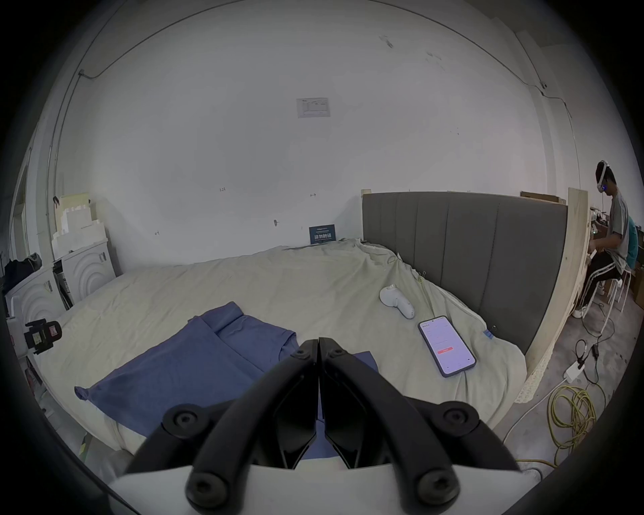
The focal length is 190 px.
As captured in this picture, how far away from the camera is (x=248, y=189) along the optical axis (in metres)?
1.151

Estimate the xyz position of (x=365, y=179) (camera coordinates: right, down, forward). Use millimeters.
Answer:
(301, -548, 1234)

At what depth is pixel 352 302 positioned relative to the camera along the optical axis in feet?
1.734

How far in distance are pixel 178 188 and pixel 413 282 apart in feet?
4.986

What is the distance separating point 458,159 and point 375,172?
2.900 ft

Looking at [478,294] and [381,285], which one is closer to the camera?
[478,294]

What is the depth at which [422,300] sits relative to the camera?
479mm

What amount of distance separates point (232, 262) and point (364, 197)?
88.5 centimetres

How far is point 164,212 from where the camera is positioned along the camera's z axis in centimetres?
108.1

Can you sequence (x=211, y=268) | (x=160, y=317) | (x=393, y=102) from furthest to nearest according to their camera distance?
(x=393, y=102) → (x=211, y=268) → (x=160, y=317)

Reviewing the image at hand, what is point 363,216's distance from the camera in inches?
46.60

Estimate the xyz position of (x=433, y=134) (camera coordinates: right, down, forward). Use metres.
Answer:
(0.911, -1.013, 1.178)

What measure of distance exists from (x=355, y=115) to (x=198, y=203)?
125.8cm

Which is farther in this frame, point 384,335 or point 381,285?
point 381,285

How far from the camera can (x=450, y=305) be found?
15.73 inches

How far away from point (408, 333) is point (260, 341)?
34.5 cm

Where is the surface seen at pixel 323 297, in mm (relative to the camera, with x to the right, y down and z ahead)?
(2, 122, 574)

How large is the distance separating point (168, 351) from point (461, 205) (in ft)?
2.743

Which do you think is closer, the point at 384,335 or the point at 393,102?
the point at 384,335

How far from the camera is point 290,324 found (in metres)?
0.475

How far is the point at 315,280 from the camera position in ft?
2.275

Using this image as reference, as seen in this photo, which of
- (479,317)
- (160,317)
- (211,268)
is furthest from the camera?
(211,268)

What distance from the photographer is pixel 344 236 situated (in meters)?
1.333
